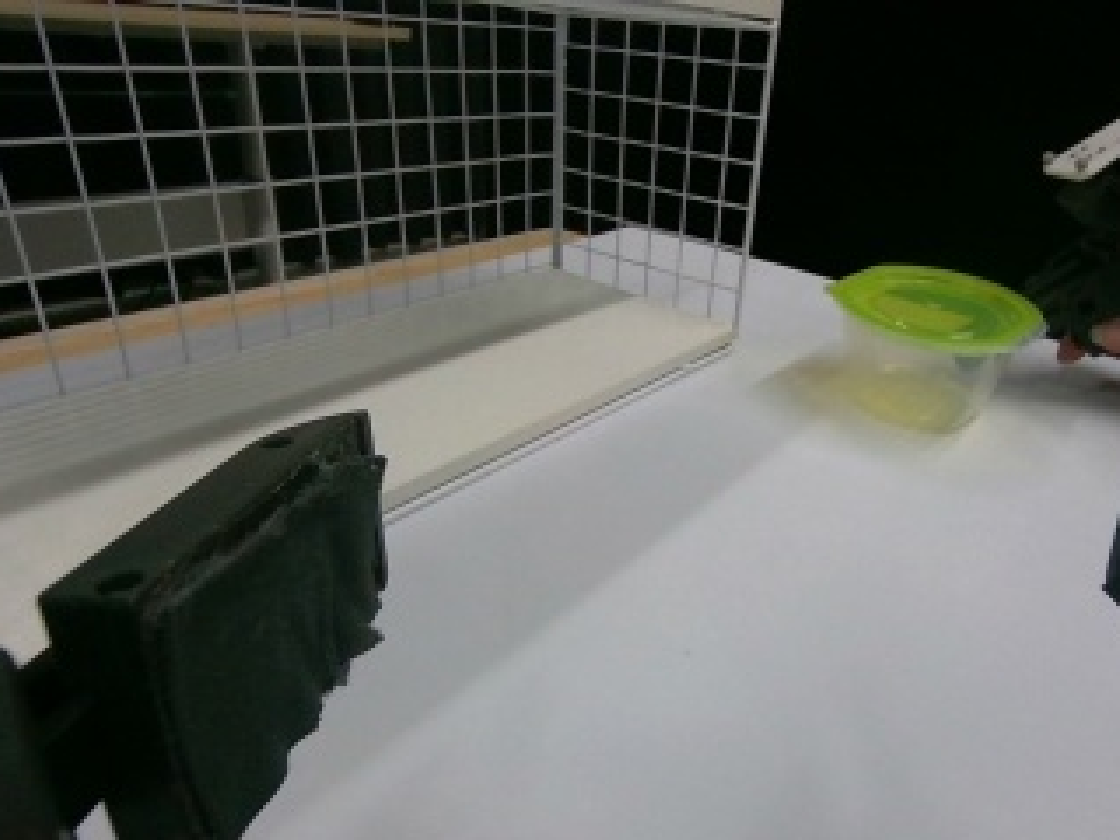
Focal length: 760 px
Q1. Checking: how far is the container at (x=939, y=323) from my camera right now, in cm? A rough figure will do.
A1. 41 centimeters

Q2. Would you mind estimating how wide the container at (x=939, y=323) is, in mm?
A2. 87 millimeters

